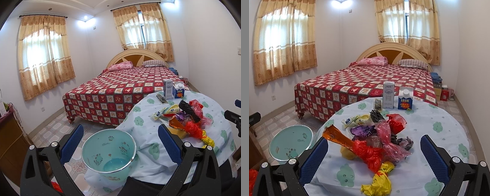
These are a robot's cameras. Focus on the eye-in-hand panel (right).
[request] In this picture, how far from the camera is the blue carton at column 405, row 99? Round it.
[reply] 0.53 metres.
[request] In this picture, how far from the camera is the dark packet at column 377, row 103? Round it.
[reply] 0.59 metres.
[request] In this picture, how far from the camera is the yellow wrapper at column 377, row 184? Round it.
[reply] 0.17 metres.
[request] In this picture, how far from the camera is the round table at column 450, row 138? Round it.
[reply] 0.32 metres.
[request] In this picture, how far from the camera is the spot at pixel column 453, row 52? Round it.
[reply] 1.86 metres.
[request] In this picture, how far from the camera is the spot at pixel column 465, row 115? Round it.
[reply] 1.35 metres.
